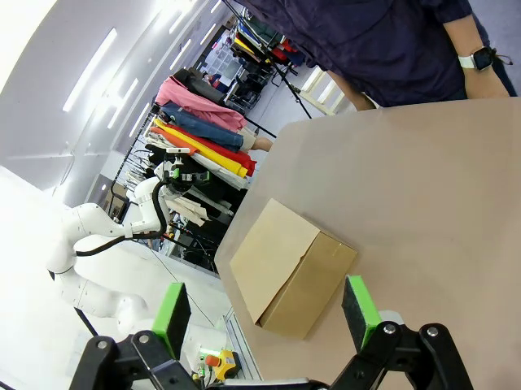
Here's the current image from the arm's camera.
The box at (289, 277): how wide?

18.0 cm, roughly.

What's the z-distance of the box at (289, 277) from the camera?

The box at (289, 277) sits about 43.3 cm away.

